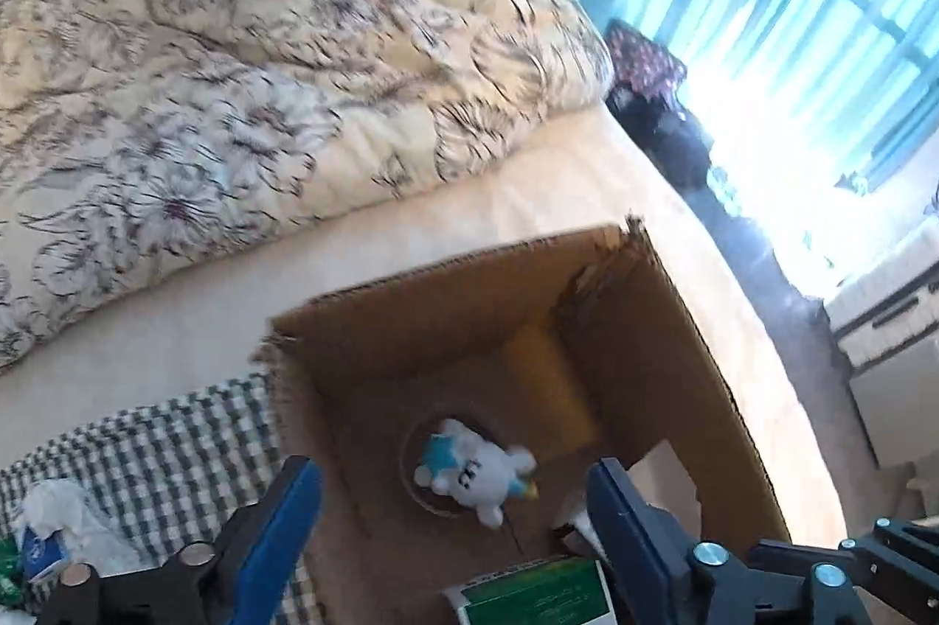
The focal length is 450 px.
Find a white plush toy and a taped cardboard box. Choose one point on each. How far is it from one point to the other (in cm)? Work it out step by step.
White plush toy: at (467, 467), depth ~ 28.6 cm
Taped cardboard box: at (565, 344), depth ~ 36.3 cm
Difference in the image plane ~ 11.4 cm
Depth difference = 36.3 - 28.6 = 7.7 cm
Distance = sqrt(difference in the image plane**2 + depth difference**2) = sqrt(11.4**2 + 7.7**2) = 13.8 cm
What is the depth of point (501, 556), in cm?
31.3
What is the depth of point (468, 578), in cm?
30.3
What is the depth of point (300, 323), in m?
0.21
